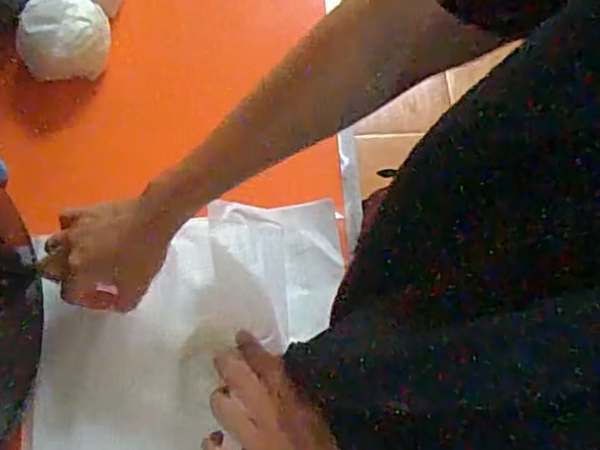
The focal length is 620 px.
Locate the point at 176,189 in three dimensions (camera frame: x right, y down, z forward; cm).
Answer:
(-9.1, -2.6, 45.3)

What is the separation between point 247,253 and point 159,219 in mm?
94

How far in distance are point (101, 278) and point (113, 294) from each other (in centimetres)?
1.6

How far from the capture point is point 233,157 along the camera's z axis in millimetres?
441

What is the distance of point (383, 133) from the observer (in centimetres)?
41.8

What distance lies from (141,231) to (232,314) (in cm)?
11.2

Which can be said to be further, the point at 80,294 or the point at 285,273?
the point at 285,273

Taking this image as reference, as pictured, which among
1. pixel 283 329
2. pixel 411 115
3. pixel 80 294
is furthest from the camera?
pixel 283 329

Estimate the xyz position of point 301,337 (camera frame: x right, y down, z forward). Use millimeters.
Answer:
(1, 93, 523)

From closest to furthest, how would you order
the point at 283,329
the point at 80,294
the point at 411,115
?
the point at 411,115 < the point at 80,294 < the point at 283,329

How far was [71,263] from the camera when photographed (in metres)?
0.466

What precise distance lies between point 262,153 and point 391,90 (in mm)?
98

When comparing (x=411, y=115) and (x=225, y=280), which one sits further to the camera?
(x=225, y=280)

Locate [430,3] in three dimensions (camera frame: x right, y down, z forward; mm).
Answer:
(73, -125, 358)

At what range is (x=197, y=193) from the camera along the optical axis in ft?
1.489

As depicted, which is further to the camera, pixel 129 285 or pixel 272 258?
pixel 272 258

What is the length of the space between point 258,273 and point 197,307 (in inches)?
2.33

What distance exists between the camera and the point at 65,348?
501 mm

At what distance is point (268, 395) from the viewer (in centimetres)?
41.8

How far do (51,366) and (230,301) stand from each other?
158mm

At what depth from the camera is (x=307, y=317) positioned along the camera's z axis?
52.8cm

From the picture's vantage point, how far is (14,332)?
49.2 cm

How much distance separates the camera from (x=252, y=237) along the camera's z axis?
1.722 feet
